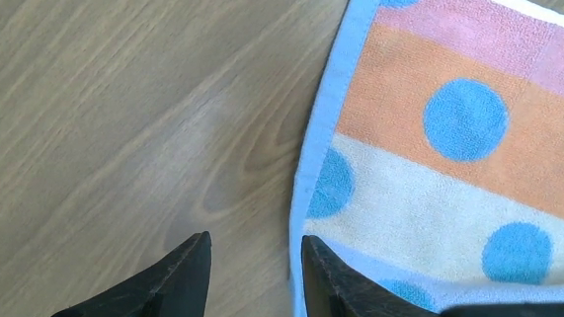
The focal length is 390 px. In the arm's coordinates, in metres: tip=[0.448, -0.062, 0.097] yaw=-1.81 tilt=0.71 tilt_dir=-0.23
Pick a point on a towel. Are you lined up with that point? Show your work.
Towel: pixel (440, 179)
Spot straight below the gripper: (261, 202)
Gap right in the image ≈ 0.105 m
Gap up in the image ≈ 0.013 m
Image right, in the arm's axes = (cos(yaw), sin(yaw)) = (cos(-1.81), sin(-1.81)) = (-0.237, -0.972)
Image up, in the arm's axes = (-sin(yaw), cos(yaw)) = (0.972, -0.237)
Move = gap right × image right + gap up × image up = 0.105 × (-0.237, -0.972) + 0.013 × (0.972, -0.237) = (-0.012, -0.105) m
Goal = tip + move = (0.448, -0.062) + (-0.012, -0.105) = (0.436, -0.167) m
Distance to move = √((-0.012)² + (-0.105)²) = 0.106 m
Lined up (within 0.02 m)? 0.106 ≥ 0.02, so no
